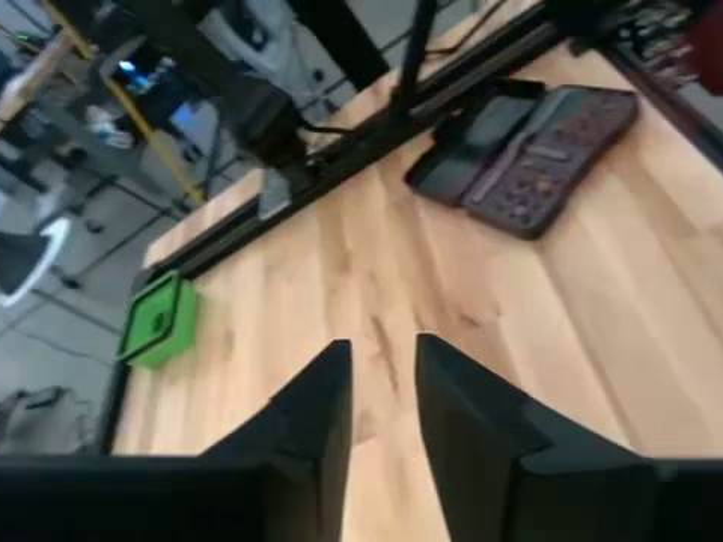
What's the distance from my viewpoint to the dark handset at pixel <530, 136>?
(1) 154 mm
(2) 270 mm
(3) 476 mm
3

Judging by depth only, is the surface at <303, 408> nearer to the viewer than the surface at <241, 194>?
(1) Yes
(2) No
1

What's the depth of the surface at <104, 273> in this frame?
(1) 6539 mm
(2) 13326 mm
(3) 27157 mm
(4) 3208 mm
4

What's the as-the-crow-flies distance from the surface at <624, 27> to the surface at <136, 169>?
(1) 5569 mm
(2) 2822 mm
2

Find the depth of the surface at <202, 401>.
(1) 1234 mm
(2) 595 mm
2

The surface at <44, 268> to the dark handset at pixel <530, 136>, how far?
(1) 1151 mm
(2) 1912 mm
2

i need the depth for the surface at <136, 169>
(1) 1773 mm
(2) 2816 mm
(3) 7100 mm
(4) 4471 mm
2

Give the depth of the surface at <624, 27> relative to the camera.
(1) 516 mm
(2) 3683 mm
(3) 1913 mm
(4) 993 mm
1

